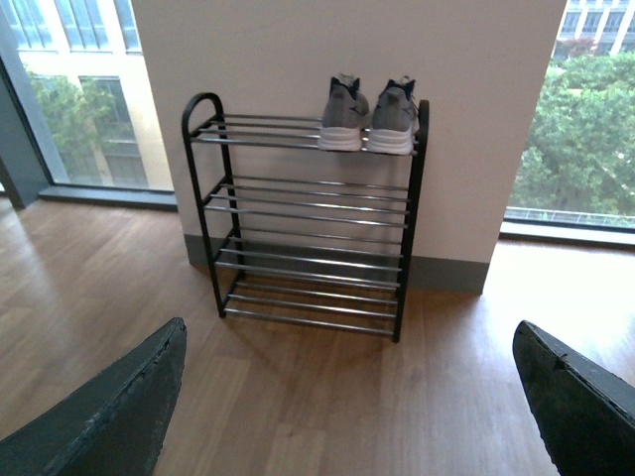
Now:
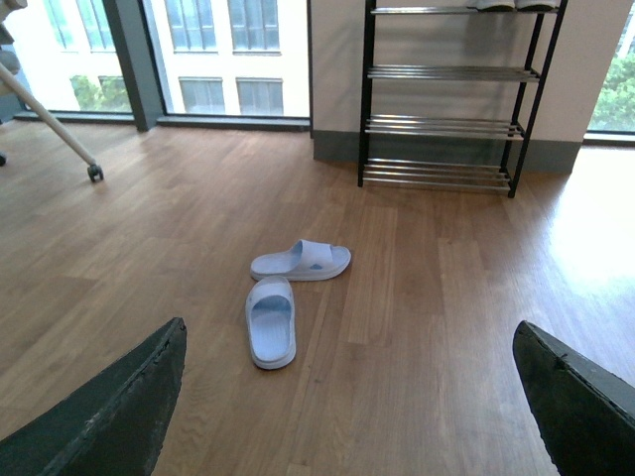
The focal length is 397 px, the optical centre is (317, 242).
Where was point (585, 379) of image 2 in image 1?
on the gripper
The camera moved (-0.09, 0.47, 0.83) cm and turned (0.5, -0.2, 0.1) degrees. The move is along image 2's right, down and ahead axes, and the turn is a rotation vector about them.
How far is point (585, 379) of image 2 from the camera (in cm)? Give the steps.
In image 1: it moves with the camera, so can't triangulate
Estimated depth ~ 7.5 cm
